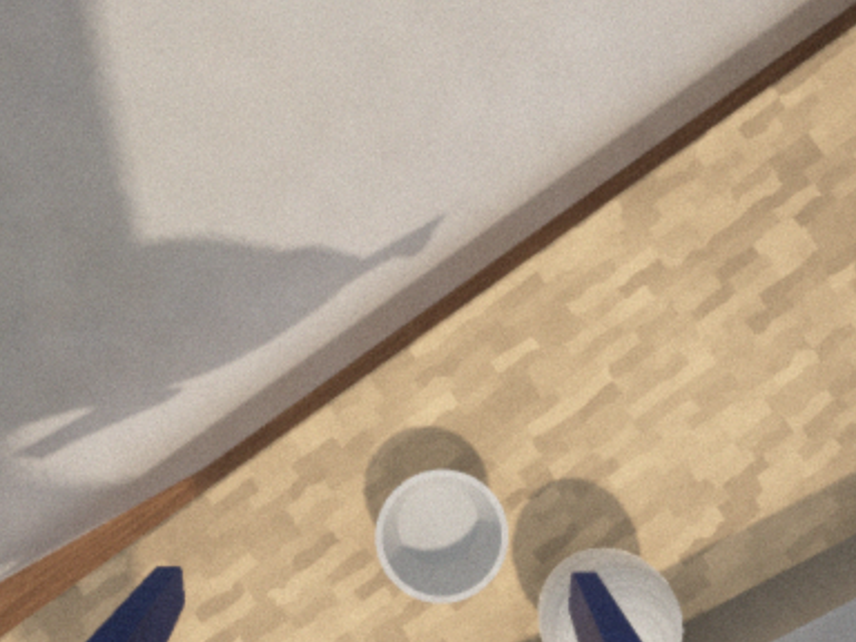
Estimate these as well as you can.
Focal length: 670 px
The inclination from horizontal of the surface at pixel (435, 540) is 0°.
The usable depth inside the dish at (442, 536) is 27 millimetres.
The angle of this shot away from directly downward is 5°.
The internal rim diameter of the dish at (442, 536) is 64 millimetres.
